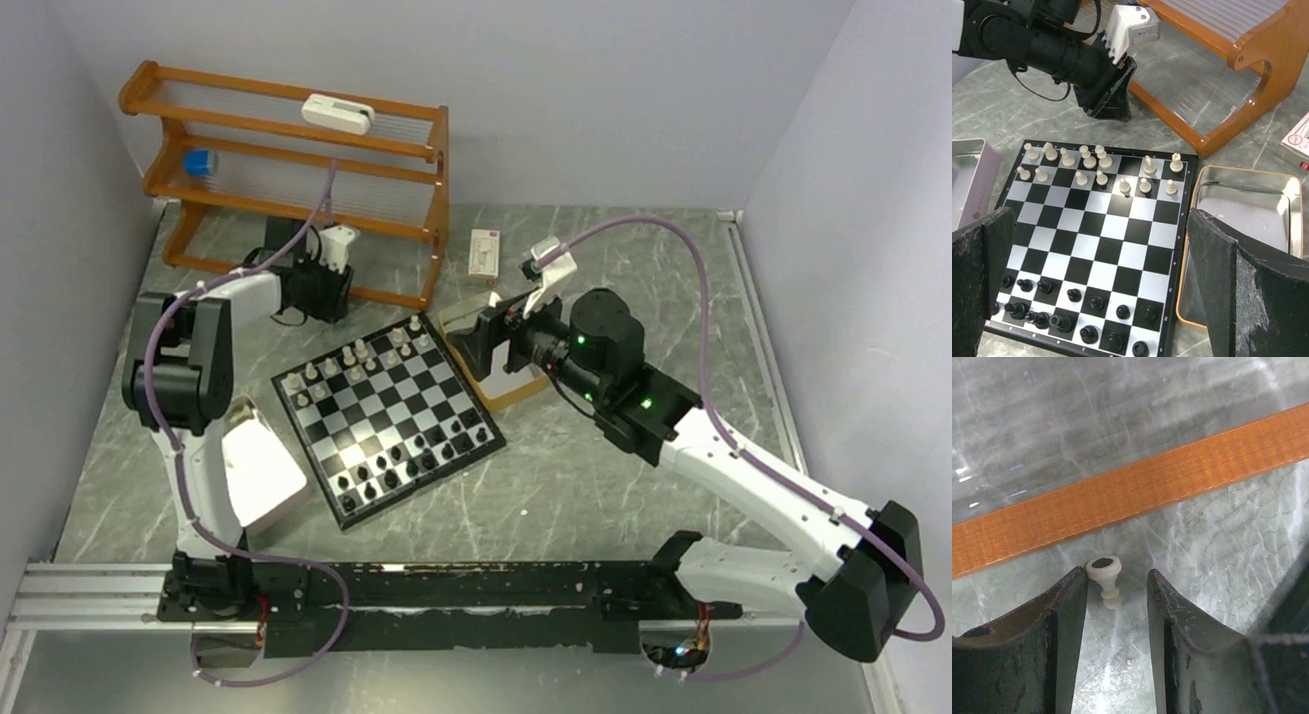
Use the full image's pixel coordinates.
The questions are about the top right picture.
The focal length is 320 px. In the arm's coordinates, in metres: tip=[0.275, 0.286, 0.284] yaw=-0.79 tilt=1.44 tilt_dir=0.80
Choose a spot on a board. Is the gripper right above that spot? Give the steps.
Board: at (1096, 238)
Going straight down, the gripper lands at: (1149, 313)
Offset right in the image ≈ -0.064 m
Offset up in the image ≈ 0.094 m
Image right, in the arm's axes = (cos(yaw), sin(yaw)) = (cos(-0.79), sin(-0.79)) = (0.704, -0.710)
Image up, in the arm's axes = (-sin(yaw), cos(yaw)) = (0.710, 0.704)
Move = offset right × image right + offset up × image up = -0.064 × (0.704, -0.710) + 0.094 × (0.710, 0.704) = (0.022, 0.112) m
New position = tip + move = (0.275, 0.286) + (0.022, 0.112) = (0.297, 0.398) m
Length of the move = √(0.022² + 0.112²) = 0.114 m
Lined up (within 0.02 m)? 0.114 ≥ 0.02, so no
